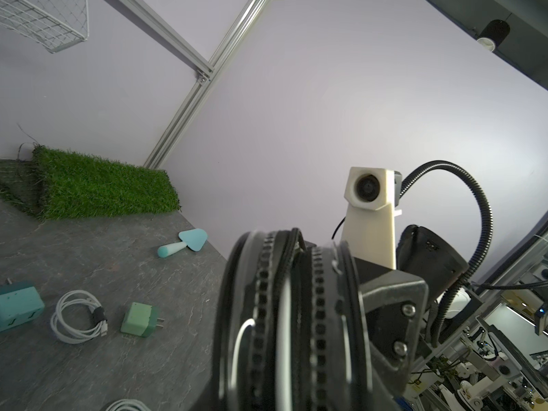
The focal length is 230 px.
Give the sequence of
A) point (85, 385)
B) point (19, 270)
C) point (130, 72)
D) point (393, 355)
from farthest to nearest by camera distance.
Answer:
point (130, 72)
point (19, 270)
point (85, 385)
point (393, 355)

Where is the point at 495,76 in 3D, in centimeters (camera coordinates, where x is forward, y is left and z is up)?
(59.6, -61.1, 33.4)

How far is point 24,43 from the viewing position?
429mm

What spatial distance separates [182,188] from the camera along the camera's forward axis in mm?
841

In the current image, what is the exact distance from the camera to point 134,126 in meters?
0.704

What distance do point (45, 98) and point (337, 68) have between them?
0.718m

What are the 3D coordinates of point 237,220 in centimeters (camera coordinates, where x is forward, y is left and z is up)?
(79.3, 12.0, -4.8)

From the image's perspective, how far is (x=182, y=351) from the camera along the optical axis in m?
0.428

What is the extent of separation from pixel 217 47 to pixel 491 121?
0.829 m

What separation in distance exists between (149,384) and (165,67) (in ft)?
2.252

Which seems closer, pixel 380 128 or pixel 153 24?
pixel 153 24

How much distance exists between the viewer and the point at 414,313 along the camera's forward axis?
0.356ft

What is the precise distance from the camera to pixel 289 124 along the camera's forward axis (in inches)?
29.06

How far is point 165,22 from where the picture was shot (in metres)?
0.553

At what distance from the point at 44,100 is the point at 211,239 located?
51.3cm

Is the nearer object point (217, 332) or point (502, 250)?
point (217, 332)

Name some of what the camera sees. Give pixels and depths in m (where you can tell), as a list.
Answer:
- coiled white cable [77, 316]
- green adapter [138, 318]: 0.396 m
- teal adapter [12, 305]: 0.306 m

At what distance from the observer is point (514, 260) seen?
1.910 feet
